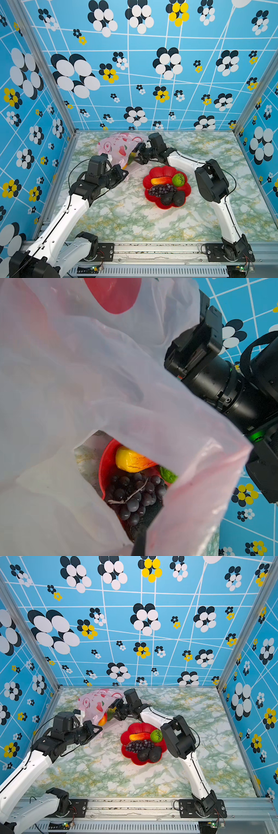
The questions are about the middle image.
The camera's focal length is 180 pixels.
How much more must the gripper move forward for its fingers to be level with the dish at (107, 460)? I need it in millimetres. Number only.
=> 174
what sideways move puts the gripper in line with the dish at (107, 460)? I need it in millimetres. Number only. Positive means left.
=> 56
